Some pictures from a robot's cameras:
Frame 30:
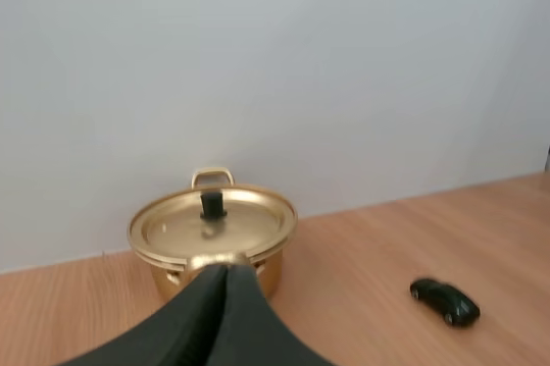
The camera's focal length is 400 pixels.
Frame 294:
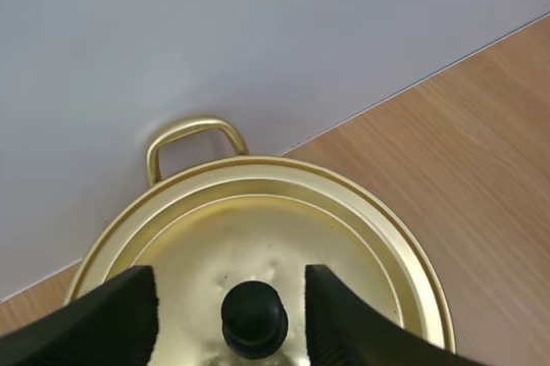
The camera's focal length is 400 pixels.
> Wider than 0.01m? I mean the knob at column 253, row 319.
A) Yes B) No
A
